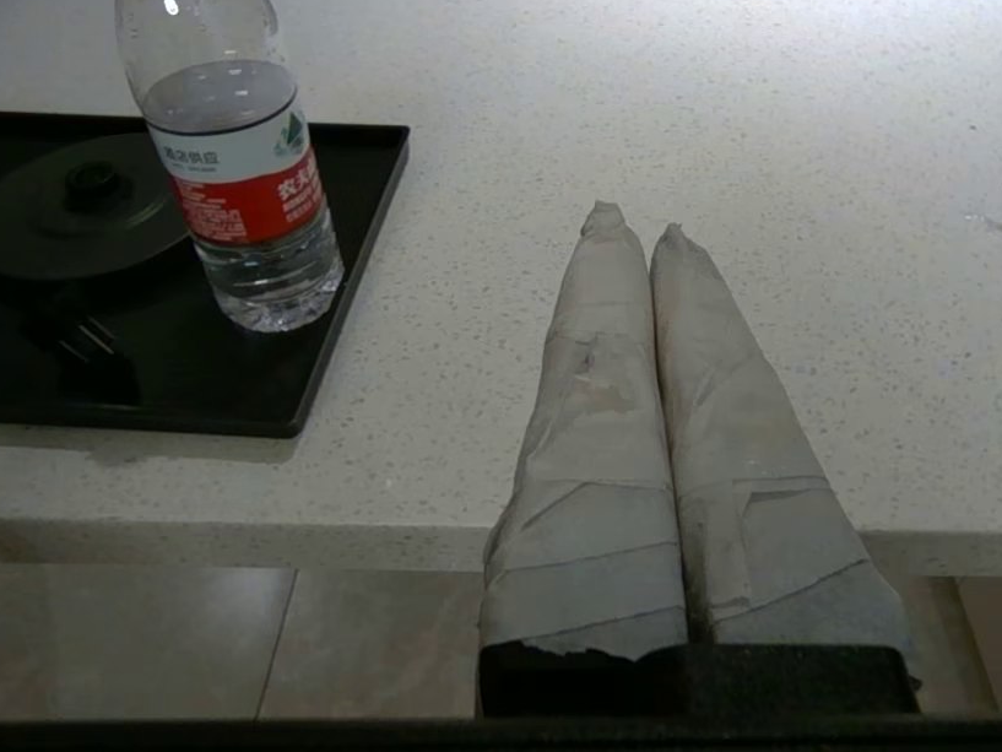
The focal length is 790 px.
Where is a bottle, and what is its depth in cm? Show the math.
Pixel: (212, 85)
Edges: (144, 115), (288, 70)
Size in pixels = √((288 - 144)² + (115 - 70)²) = 151 px
Actual size ≈ 6.0 cm
Depth = focal length × actual size / size in pixels = 790 × 6.0 / 151 = 31.4 cm
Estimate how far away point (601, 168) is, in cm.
51.4
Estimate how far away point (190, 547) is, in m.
0.337
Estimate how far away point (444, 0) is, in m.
0.703
